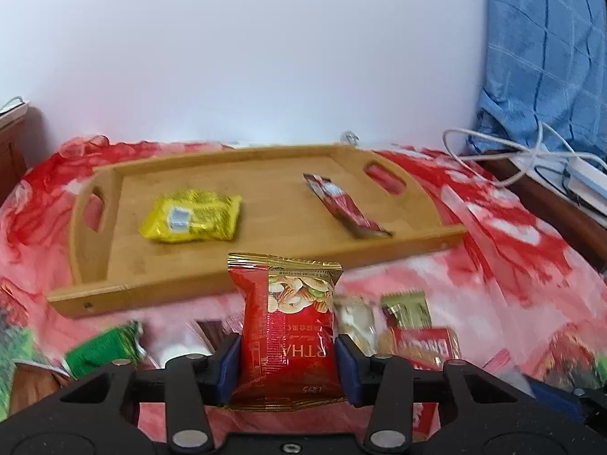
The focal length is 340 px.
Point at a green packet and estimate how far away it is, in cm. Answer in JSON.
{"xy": [405, 310], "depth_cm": 23.5}
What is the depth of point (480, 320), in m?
0.251
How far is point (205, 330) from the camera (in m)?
0.212
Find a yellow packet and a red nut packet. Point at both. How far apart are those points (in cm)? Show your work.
Yellow packet: pixel (183, 215), depth: about 28.8 cm
Red nut packet: pixel (286, 353), depth: about 13.1 cm
Difference across the image: about 12.0 cm
Depth difference = 28.8 - 13.1 = 15.7 cm
Distance = sqrt(difference across the image^2 + depth difference^2) = sqrt(12.0^2 + 15.7^2) = 19.8 cm
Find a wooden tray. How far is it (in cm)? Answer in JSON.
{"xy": [269, 226], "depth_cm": 32.1}
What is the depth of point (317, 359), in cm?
13.1
